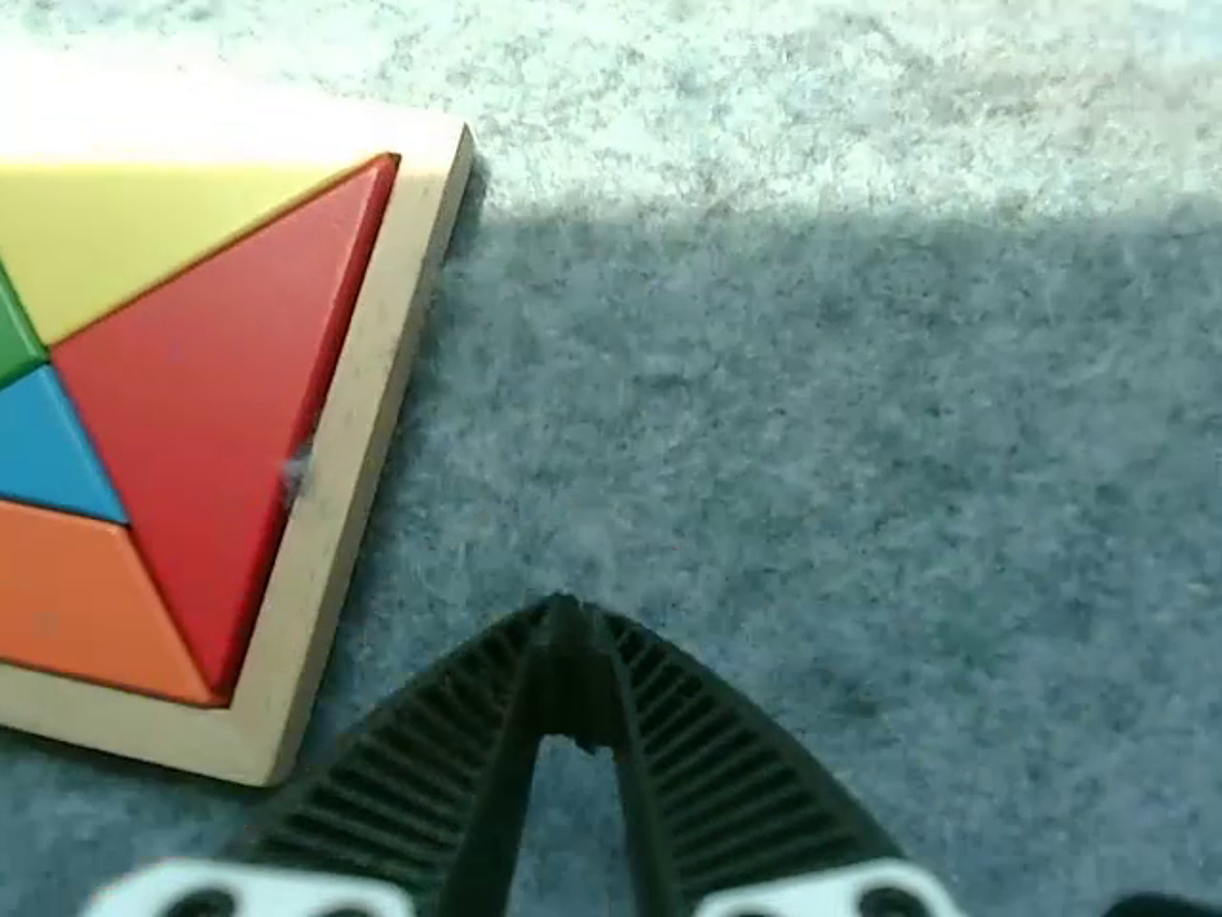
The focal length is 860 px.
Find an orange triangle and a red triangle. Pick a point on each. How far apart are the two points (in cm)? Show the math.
Orange triangle: at (83, 612), depth ≈ 13.8 cm
Red triangle: at (197, 386), depth ≈ 14.5 cm
Difference in the image plane ≈ 3.9 cm
Depth difference = 14.5 − 13.8 = 0.7 cm
Distance = √(difference in the image plane² + depth difference²) = √(3.9² + 0.7²) = 4.0 cm
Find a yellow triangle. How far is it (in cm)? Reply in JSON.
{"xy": [90, 234], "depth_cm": 15.3}
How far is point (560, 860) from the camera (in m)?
0.133
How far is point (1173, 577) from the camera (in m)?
0.140
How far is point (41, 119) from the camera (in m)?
0.164
